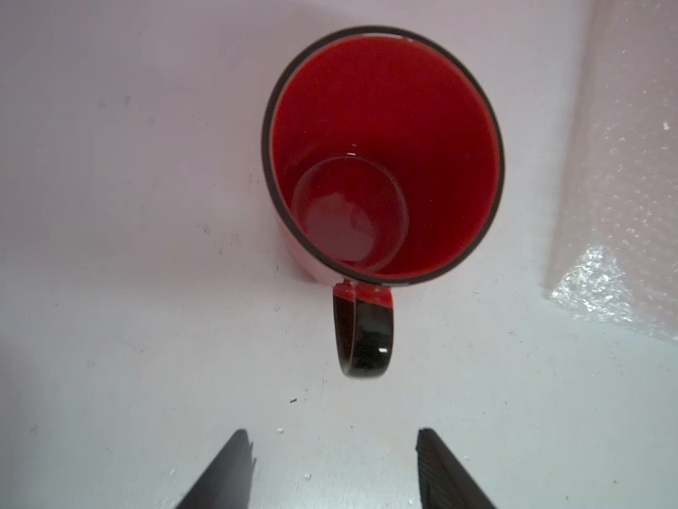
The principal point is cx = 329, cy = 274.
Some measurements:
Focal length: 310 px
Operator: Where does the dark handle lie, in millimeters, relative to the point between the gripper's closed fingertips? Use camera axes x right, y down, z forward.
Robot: 11, -40, 17
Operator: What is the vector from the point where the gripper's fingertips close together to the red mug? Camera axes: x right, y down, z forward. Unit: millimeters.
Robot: 29, -116, 81
